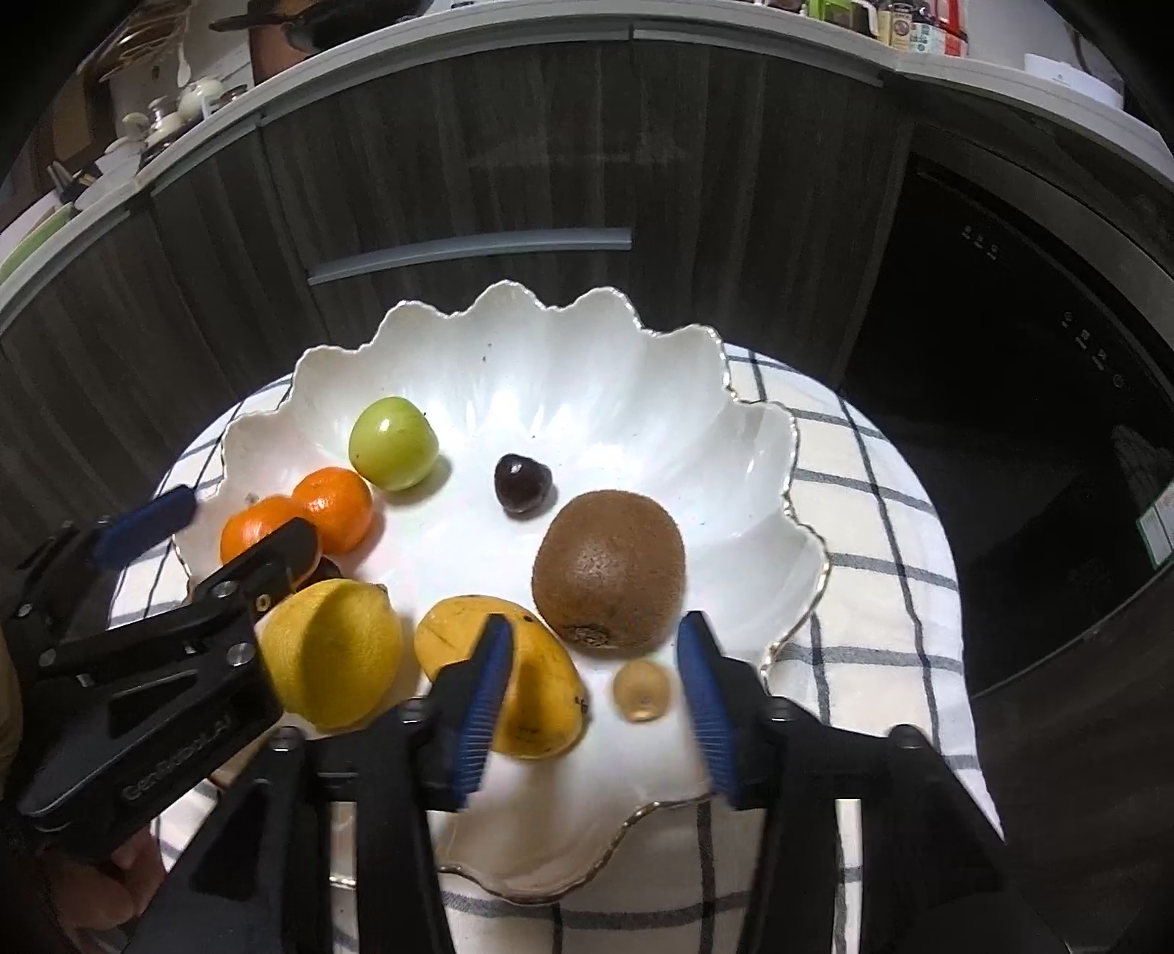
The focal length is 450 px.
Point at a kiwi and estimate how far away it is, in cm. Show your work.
Pixel: (609, 564)
Endpoints: (603, 647), (615, 490)
Span in the image = √((615 − 603)² + (647 − 490)²) = 157 px
Real span ≈ 5.8 cm
Depth = focal length × real span / span in the image = 450 × 5.8 / 157 = 16.6 cm
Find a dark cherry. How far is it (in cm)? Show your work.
Pixel: (523, 481)
Endpoints: (506, 511), (532, 458)
Span in the image = √((532 − 506)² + (511 − 458)²) = 59 px
Real span ≈ 2.9 cm
Depth = focal length × real span / span in the image = 450 × 2.9 / 59 = 22.1 cm
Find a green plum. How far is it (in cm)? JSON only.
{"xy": [393, 448], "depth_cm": 20.7}
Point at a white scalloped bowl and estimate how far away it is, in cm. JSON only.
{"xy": [613, 402], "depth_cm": 24.2}
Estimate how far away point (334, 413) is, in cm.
23.4
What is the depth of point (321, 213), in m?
0.543
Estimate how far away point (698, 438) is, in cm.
20.8
